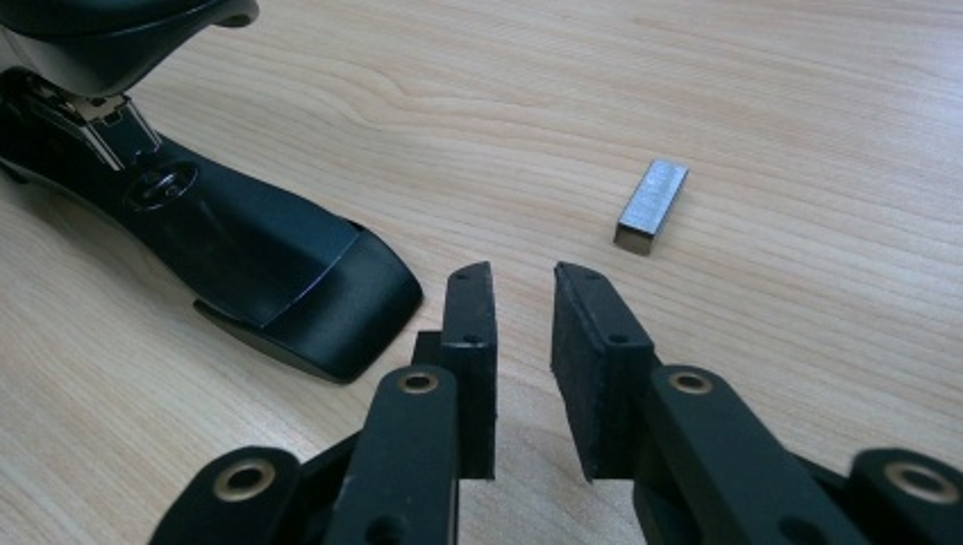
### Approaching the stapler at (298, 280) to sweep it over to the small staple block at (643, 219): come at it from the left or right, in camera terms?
Left

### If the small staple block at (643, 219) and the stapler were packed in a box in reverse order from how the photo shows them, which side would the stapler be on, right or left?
Right

